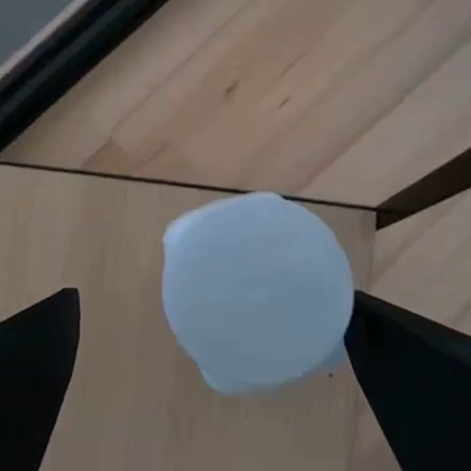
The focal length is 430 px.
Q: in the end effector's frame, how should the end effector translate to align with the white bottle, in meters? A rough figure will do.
Right: 0.01 m; up: 0.02 m.
